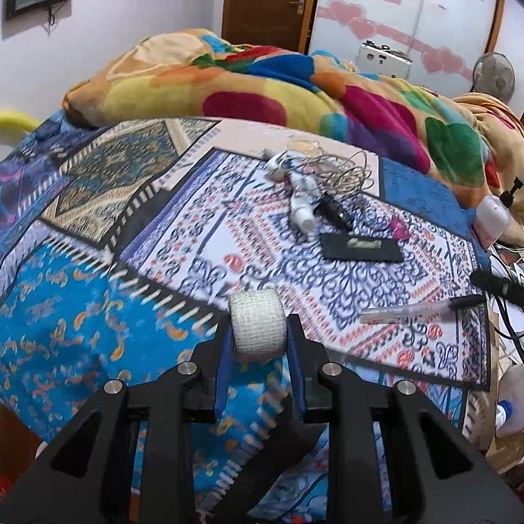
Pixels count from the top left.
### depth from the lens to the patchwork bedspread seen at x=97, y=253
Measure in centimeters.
16.9 centimeters

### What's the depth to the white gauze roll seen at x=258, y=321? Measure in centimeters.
10.8 centimeters

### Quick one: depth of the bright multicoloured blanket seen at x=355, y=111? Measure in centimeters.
32.9 centimeters

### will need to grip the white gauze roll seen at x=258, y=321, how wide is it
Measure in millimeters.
24 millimeters

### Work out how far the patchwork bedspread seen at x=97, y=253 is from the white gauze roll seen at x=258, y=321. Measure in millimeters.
148 millimeters

